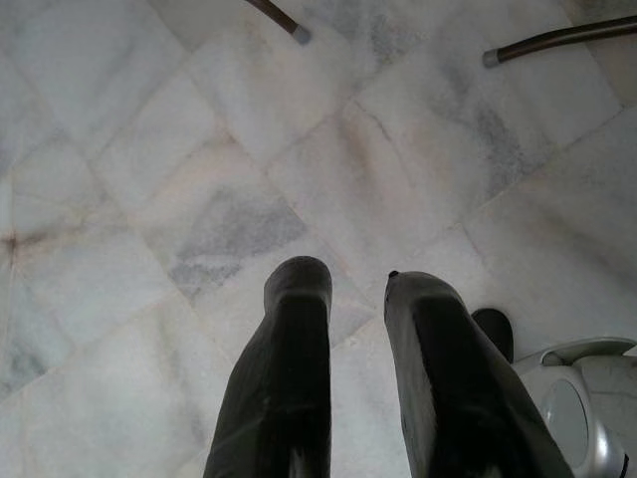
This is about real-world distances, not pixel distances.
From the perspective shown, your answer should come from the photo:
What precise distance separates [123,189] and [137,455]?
0.482 metres

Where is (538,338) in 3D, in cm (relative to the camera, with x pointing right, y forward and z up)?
(32.6, 61.0, -15.1)

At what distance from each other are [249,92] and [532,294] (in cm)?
58.3

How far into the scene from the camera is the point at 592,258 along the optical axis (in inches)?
23.92

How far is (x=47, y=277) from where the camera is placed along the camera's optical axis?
78.2 centimetres

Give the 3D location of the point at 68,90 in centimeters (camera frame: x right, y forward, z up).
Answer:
(-53.2, 84.2, 30.9)

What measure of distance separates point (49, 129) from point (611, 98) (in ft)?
3.394

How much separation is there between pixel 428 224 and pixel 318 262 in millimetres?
580

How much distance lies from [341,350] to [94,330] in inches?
18.29

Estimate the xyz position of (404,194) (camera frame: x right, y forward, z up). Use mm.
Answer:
(134, 663, 71)

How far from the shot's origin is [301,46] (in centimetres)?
71.9

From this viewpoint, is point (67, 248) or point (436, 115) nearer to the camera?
point (436, 115)

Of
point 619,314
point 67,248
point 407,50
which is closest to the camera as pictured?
point 619,314

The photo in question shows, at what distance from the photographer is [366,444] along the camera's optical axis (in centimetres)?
64.0

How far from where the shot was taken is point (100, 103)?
81.5cm

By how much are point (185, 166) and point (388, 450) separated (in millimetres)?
594

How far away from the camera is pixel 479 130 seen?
0.651 m

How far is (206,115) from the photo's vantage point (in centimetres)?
74.4

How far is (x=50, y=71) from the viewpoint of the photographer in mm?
858

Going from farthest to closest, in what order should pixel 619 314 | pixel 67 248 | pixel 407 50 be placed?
pixel 67 248 → pixel 407 50 → pixel 619 314

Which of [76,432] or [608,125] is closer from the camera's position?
[608,125]

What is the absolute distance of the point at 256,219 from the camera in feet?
2.313

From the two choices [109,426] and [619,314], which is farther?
[109,426]
